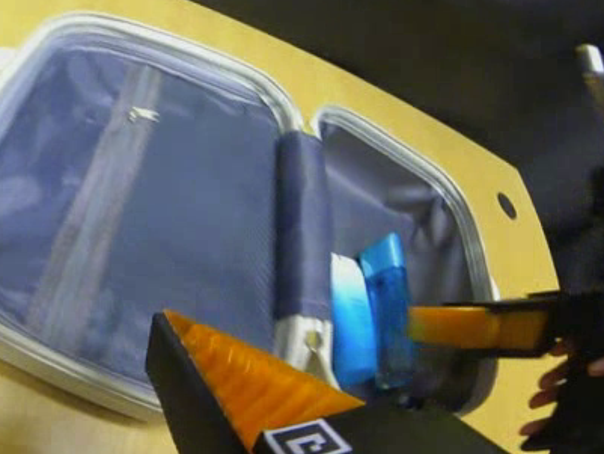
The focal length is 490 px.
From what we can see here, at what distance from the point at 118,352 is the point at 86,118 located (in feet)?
0.590

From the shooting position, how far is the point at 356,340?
365 millimetres

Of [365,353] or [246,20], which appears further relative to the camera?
[246,20]

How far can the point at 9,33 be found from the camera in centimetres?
33.2

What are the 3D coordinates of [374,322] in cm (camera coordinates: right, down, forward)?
(6.4, 8.4, 38.1)

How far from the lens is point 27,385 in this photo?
8.40 inches

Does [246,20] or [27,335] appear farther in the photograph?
[246,20]

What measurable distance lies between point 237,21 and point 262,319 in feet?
1.551

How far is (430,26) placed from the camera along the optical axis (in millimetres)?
630

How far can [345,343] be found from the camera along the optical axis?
0.361m

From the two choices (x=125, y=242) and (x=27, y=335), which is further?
(x=125, y=242)

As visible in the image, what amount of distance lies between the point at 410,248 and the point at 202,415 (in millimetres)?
420

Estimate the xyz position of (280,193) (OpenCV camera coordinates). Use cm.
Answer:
(-1.6, -2.7, 36.0)

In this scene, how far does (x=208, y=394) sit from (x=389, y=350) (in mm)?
272

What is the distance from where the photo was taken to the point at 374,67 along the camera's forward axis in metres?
0.684

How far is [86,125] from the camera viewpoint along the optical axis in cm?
28.8

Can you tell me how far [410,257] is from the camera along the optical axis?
49.9cm

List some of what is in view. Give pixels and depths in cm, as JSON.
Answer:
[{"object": "bottle", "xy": [386, 297], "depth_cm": 39.2}, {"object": "suitcase", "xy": [127, 225], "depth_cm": 27.1}]
